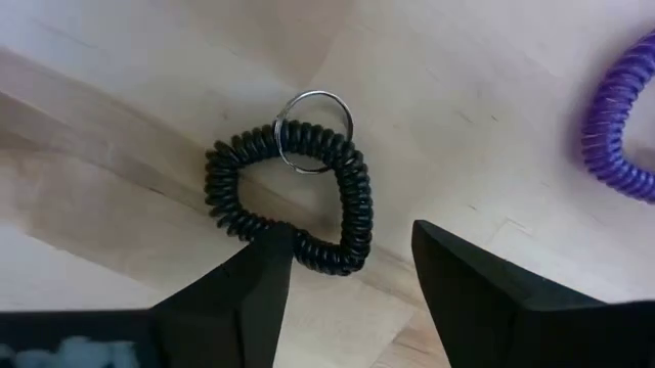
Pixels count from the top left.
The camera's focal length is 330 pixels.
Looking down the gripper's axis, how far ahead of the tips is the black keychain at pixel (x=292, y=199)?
0.7 cm

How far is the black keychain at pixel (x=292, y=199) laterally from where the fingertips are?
Left 2.2 cm

